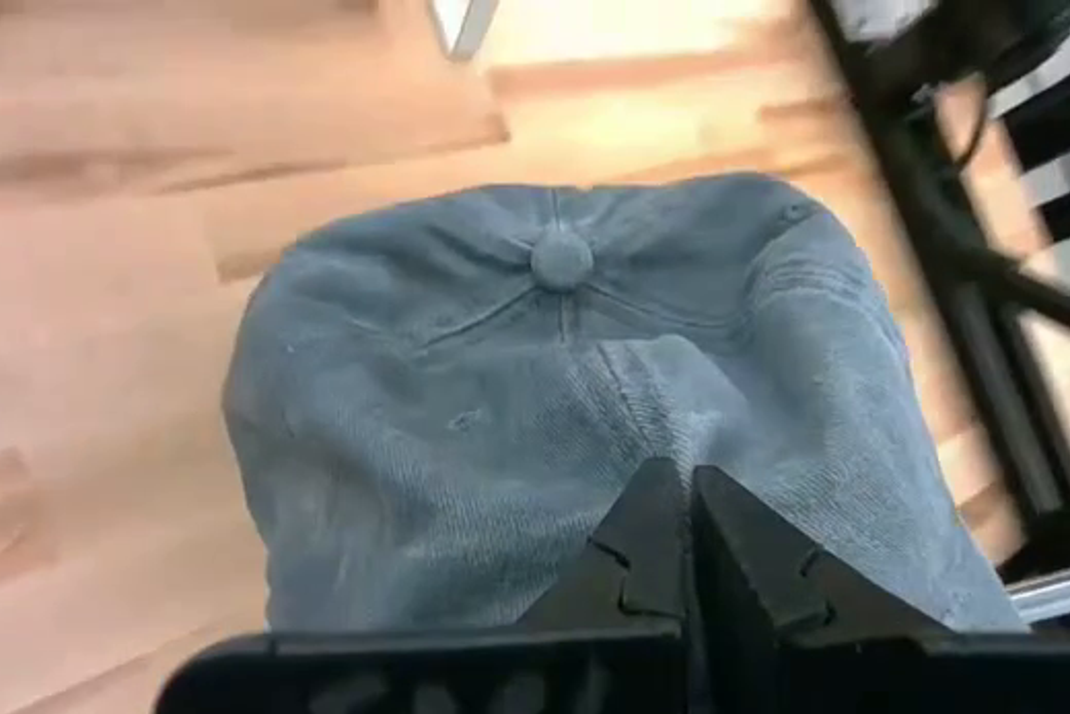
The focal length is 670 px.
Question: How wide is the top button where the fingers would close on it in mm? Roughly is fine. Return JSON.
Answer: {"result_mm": 15}

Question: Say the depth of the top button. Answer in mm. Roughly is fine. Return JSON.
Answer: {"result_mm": 166}

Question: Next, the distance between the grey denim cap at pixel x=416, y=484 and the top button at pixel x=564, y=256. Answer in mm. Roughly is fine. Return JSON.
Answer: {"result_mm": 69}

